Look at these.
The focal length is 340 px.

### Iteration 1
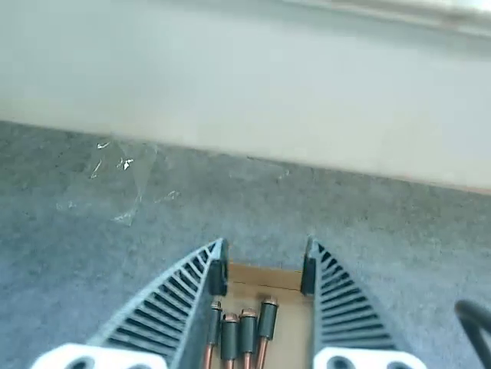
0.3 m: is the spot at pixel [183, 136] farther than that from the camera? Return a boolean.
True
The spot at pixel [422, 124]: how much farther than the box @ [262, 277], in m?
0.069 m
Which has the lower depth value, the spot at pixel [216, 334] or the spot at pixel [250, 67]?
The spot at pixel [216, 334]
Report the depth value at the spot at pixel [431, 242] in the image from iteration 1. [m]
0.469 m

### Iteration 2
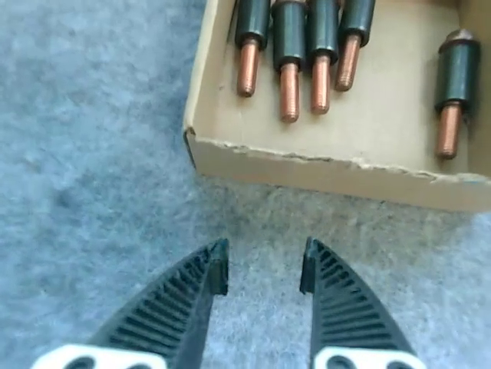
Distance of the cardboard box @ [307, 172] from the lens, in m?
0.150 m
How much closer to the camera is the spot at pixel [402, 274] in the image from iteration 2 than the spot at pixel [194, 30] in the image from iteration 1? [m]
0.208 m
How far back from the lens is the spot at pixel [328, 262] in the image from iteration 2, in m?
0.115 m
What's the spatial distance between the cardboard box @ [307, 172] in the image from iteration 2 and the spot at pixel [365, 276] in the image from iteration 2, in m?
0.063 m
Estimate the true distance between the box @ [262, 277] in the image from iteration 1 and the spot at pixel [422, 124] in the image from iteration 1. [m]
0.289 m
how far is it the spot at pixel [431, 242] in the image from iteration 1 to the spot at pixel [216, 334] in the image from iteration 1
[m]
0.309 m
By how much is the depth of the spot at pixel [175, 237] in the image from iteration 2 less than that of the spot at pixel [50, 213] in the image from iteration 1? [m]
0.260 m
